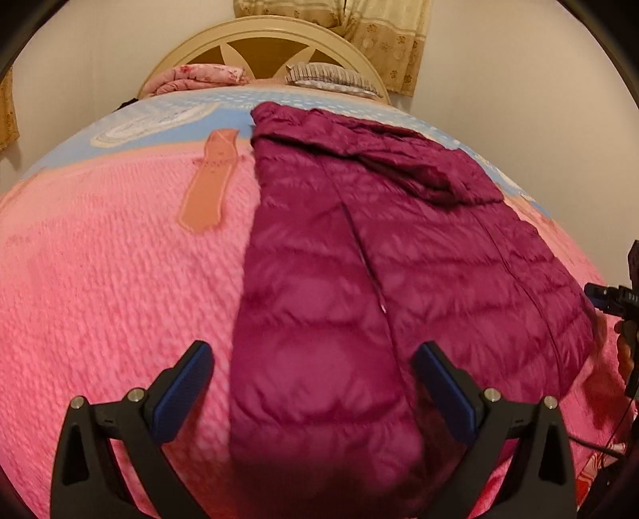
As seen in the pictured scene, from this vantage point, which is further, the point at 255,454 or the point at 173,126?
the point at 173,126

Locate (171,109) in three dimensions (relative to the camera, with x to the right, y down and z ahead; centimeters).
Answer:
(-35.5, -40.9, 43.7)

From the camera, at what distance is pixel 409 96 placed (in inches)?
54.59

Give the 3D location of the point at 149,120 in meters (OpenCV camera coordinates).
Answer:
(-0.348, -0.325, 0.361)

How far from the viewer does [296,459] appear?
7.3cm

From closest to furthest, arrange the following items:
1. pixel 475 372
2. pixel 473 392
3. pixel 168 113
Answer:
pixel 473 392, pixel 475 372, pixel 168 113

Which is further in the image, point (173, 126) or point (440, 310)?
point (173, 126)

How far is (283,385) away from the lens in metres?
0.092

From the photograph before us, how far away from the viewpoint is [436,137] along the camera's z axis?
0.616 m

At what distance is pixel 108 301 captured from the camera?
8.9cm

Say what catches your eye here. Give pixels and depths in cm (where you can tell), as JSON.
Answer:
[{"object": "striped pillow", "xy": [331, 78], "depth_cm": 109.6}, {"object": "pink bedspread", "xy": [100, 279]}, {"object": "pink folded blanket", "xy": [191, 78], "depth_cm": 77.3}, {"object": "magenta quilted puffer jacket", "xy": [359, 279]}, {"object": "cream headboard", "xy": [260, 40]}]

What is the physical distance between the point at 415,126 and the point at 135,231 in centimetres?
84.9

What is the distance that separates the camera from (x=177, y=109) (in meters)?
0.440

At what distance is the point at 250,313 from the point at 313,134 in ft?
0.694

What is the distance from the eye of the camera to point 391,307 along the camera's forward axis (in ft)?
0.400

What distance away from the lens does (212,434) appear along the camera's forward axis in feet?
0.254

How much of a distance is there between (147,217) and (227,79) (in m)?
1.160

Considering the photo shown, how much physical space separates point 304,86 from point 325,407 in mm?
1486
